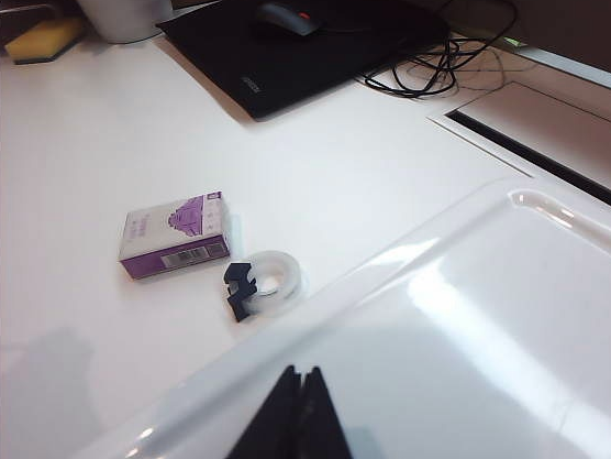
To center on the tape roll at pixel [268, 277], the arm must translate left.
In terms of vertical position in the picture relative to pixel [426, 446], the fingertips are further up.
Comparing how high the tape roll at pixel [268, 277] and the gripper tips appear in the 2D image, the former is higher.
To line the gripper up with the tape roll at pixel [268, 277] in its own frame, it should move 5.1cm to the left and 14.3cm down.
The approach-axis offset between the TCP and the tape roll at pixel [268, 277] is 19.4cm.
